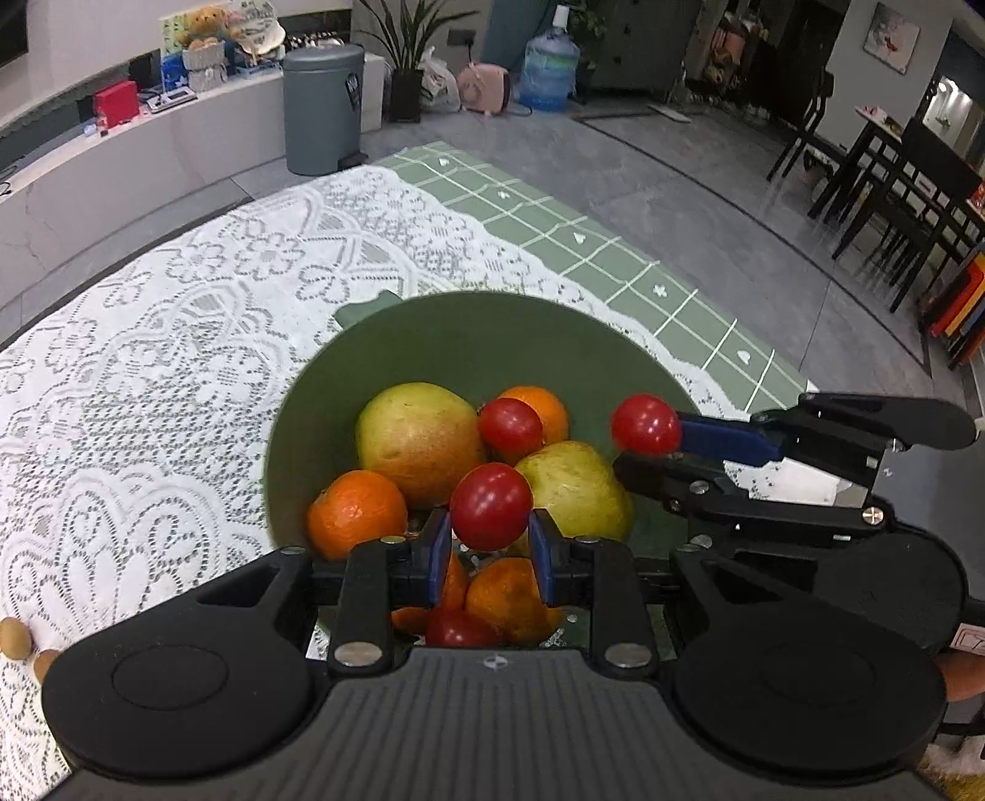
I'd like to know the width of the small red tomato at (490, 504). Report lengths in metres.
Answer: 0.030 m
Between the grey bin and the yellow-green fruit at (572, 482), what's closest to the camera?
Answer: the yellow-green fruit
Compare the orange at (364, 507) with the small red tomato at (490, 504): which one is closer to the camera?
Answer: the small red tomato
